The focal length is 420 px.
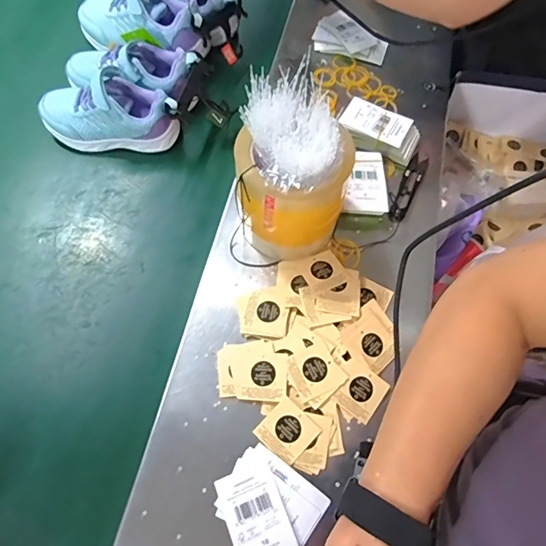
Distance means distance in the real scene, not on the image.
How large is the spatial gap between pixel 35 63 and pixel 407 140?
0.515m

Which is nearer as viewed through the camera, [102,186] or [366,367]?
[366,367]

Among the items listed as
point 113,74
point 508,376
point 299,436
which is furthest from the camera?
point 113,74

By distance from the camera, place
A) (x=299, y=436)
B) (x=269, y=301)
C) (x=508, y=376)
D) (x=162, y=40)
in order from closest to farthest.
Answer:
(x=508, y=376), (x=299, y=436), (x=269, y=301), (x=162, y=40)

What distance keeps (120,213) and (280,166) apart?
0.768ft

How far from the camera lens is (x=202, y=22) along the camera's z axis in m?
0.536

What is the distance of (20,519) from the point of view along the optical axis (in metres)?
0.370

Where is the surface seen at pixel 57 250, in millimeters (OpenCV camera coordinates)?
(-243, -25, 476)

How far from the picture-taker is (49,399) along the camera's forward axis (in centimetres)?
41.2

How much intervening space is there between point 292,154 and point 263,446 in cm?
25.5

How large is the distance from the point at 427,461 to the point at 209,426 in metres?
0.197

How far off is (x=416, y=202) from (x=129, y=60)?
380 millimetres

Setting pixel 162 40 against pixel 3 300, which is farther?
pixel 162 40

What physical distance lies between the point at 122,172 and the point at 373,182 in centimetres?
30.1

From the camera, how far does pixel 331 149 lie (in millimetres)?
348

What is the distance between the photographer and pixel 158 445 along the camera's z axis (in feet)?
1.237

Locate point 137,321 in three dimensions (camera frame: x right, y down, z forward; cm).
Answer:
(-14.4, 5.2, 44.9)

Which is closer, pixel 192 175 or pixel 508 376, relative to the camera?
pixel 508 376

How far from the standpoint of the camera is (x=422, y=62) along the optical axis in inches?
22.73

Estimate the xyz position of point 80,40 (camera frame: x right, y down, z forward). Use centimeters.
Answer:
(-27.4, -33.1, 60.6)

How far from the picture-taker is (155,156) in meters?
0.533

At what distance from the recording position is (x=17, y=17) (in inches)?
24.06

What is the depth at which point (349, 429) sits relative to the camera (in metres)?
0.390
